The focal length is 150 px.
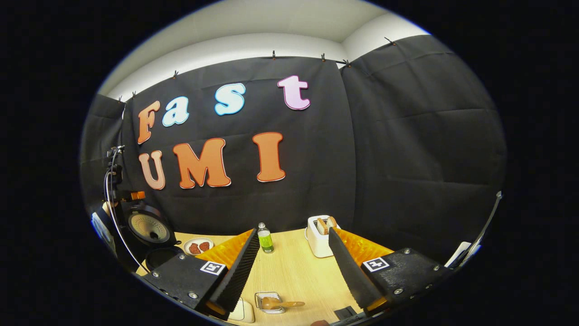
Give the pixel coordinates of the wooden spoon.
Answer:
[278,303]

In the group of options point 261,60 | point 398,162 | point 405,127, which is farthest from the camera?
point 261,60

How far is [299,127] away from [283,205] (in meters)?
0.561

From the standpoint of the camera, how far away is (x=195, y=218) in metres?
0.802

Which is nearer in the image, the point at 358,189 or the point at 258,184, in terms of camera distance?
the point at 258,184

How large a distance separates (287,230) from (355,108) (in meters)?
1.088

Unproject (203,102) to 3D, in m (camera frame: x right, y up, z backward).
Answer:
(-0.562, 0.462, -0.716)

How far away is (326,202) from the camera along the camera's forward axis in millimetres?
938

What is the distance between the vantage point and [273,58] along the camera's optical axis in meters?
0.754

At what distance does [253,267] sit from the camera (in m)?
0.512

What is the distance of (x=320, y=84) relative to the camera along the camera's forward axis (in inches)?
32.79

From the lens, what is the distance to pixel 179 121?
0.700m

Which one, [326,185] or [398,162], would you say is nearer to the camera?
[398,162]

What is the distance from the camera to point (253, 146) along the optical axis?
2.673 ft

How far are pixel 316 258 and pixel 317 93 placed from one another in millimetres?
1090

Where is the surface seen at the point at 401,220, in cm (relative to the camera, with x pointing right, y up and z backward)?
(63.8, -35.8, -60.5)

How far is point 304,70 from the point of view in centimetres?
80.2

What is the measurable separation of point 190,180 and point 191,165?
109 mm
